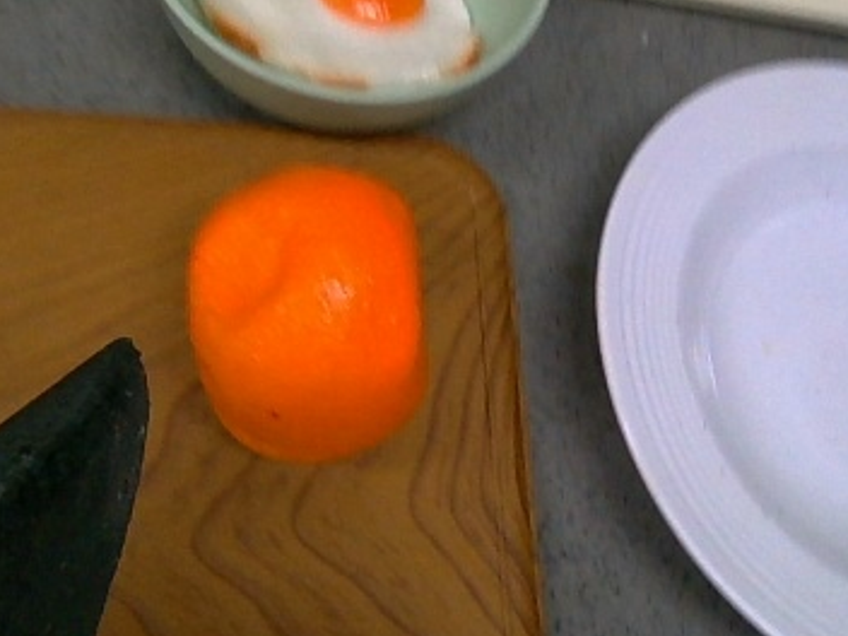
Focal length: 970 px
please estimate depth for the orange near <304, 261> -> Somewhere near 22.3 cm.
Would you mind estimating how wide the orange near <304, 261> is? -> About 5.4 cm across.
